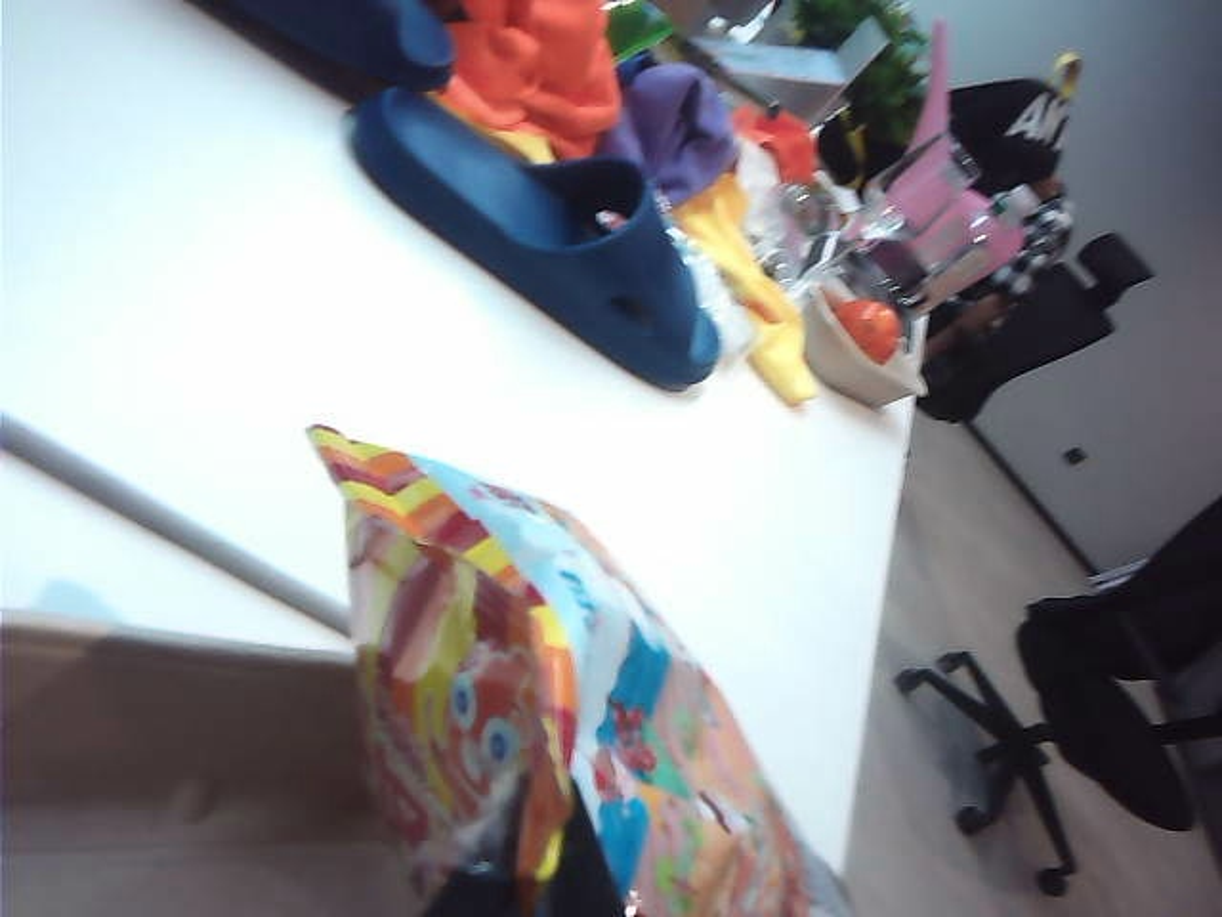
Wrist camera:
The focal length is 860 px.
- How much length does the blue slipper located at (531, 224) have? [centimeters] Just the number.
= 26.1
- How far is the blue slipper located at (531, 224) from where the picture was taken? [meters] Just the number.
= 0.518
